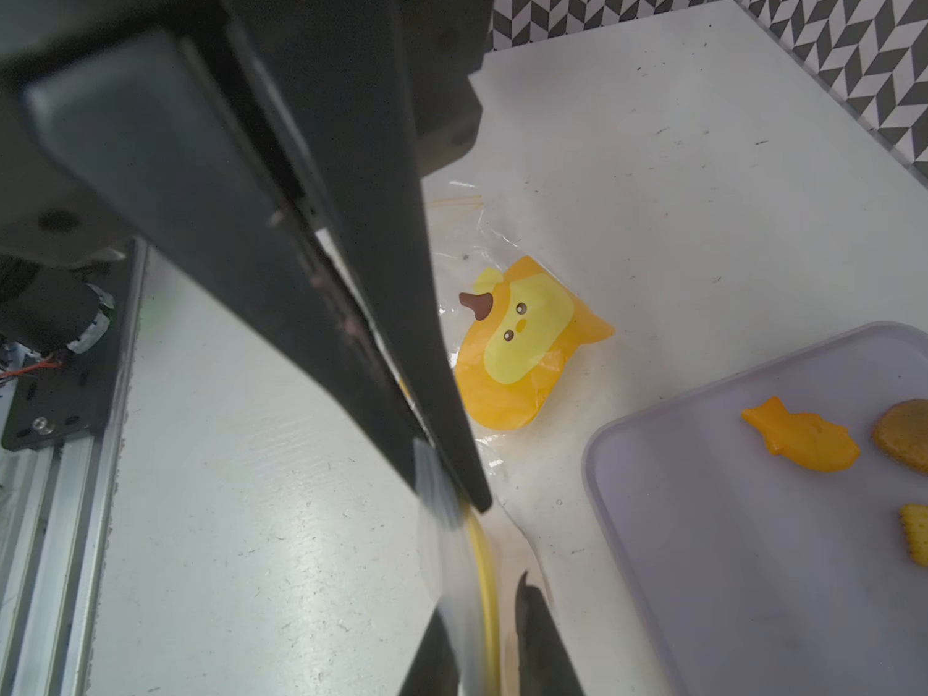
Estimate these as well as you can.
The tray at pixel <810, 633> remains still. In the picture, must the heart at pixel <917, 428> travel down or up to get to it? down
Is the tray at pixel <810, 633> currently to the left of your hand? no
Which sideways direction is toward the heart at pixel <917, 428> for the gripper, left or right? right
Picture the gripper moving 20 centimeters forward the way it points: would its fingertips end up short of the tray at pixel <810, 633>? no
